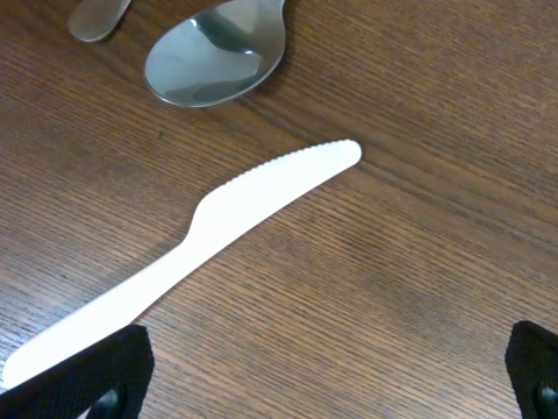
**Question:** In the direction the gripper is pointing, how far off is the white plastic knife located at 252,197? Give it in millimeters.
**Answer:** The white plastic knife located at 252,197 is 76 millimeters ahead.

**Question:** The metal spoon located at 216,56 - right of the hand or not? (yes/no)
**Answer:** no

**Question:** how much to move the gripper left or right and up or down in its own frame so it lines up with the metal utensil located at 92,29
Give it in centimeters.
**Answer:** The in-plane displacement from the gripper axis to the metal utensil located at 92,29 amounts to 10.7 centimeters to the left and 7.1 centimeters up.

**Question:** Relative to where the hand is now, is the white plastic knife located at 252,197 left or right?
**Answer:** Easy: left.

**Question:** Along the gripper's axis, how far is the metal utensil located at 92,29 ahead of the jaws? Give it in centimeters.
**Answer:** It's 11.5 centimeters.

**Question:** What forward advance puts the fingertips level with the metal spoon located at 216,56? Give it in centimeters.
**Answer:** That'd be 9.1 centimeters.

